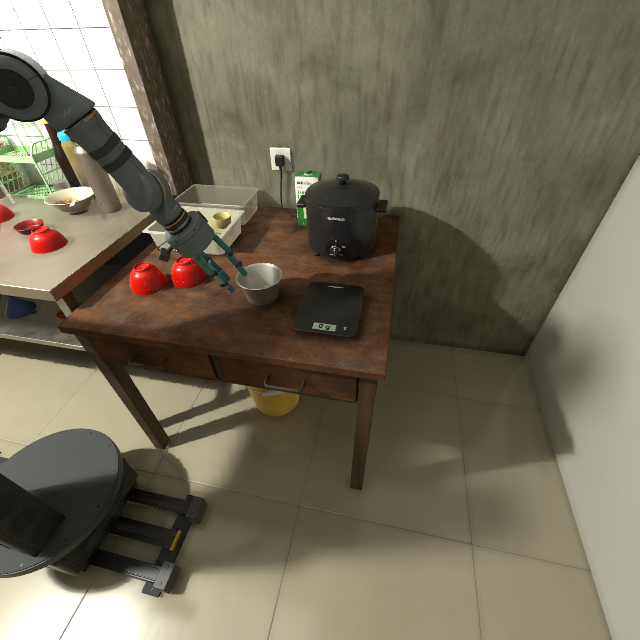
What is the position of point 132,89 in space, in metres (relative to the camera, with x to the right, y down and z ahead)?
(-0.645, -0.793, 1.165)

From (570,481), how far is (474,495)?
353 mm

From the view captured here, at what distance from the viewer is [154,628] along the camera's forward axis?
3.310 ft

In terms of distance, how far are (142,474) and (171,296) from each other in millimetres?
804

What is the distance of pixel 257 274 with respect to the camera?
3.358 ft

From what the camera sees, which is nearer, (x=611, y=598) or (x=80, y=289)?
(x=611, y=598)

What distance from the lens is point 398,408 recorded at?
60.89 inches

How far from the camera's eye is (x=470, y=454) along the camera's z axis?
1.379 meters

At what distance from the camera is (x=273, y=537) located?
1177mm

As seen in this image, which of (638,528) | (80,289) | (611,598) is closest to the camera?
(638,528)

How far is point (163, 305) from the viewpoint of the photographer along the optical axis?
3.268 feet

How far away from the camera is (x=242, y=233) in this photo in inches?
51.70

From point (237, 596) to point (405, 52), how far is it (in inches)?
69.88

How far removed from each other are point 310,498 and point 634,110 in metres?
1.657

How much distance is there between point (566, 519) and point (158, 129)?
2.029 m

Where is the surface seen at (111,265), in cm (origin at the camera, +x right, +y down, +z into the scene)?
(-105.6, -27.6, 171.5)

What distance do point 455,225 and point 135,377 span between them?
5.474 ft

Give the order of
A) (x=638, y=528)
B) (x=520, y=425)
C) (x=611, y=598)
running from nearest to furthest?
(x=638, y=528) → (x=611, y=598) → (x=520, y=425)

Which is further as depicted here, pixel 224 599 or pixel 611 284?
pixel 611 284

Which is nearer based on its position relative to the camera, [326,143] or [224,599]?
[224,599]

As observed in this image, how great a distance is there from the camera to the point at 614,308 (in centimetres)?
112.8

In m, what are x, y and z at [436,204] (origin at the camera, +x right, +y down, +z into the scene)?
(0.460, -0.456, 1.338)

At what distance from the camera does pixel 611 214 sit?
1204 millimetres
